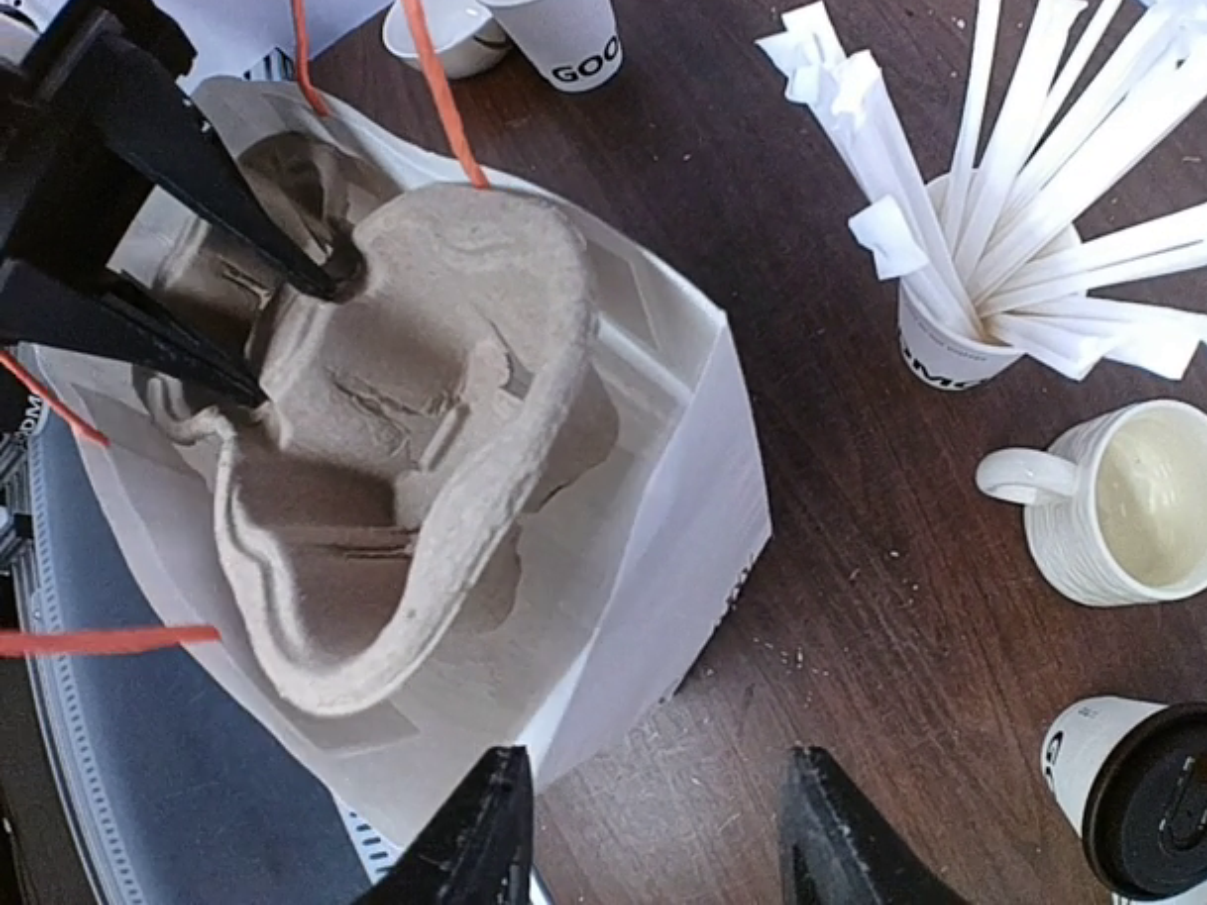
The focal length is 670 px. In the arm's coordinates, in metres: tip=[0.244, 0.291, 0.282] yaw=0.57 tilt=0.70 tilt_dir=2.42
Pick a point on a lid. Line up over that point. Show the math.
Lid: pixel (1174, 797)
Spot straight below the gripper: (768, 648)
Error right in the picture ≈ 0.172 m
Error up in the picture ≈ -0.069 m
Picture right, in the arm's axes = (cos(yaw), sin(yaw)) = (cos(0.57), sin(0.57)) = (0.842, 0.540)
Picture up, in the arm's axes = (-sin(yaw), cos(yaw)) = (-0.540, 0.842)
Move = error right × picture right + error up × picture up = 0.172 × (0.842, 0.540) + (-0.069) × (-0.540, 0.842) = (0.182, 0.035) m
Target = tip + move = (0.244, 0.291) + (0.182, 0.035) = (0.426, 0.326) m
Length of the move = √(0.182² + 0.035²) = 0.185 m
Lined up before the move (within 0.02 m)? 0.185 ≥ 0.02, so no
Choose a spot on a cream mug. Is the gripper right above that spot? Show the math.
Cream mug: pixel (1134, 500)
Spot straight below the gripper: (768, 648)
Error right in the picture ≈ 0.215 m
Error up in the picture ≈ 0.063 m
Picture right, in the arm's axes = (cos(yaw), sin(yaw)) = (cos(0.57), sin(0.57)) = (0.842, 0.540)
Picture up, in the arm's axes = (-sin(yaw), cos(yaw)) = (-0.540, 0.842)
Move = error right × picture right + error up × picture up = 0.215 × (0.842, 0.540) + 0.063 × (-0.540, 0.842) = (0.147, 0.169) m
Target = tip + move = (0.244, 0.291) + (0.147, 0.169) = (0.391, 0.460) m
Length of the move = √(0.147² + 0.169²) = 0.224 m
Lined up (within 0.02 m)? 0.224 ≥ 0.02, so no
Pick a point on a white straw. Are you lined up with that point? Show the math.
White straw: pixel (980, 101)
Spot straight below the gripper: (768, 648)
Error right in the picture ≈ 0.112 m
Error up in the picture ≈ 0.210 m
Picture right, in the arm's axes = (cos(yaw), sin(yaw)) = (cos(0.57), sin(0.57)) = (0.842, 0.540)
Picture up, in the arm's axes = (-sin(yaw), cos(yaw)) = (-0.540, 0.842)
Move = error right × picture right + error up × picture up = 0.112 × (0.842, 0.540) + 0.210 × (-0.540, 0.842) = (-0.019, 0.237) m
Target = tip + move = (0.244, 0.291) + (-0.019, 0.237) = (0.225, 0.528) m
Length of the move = √((-0.019)² + 0.237²) = 0.238 m
Lined up (within 0.02 m)? 0.238 ≥ 0.02, so no
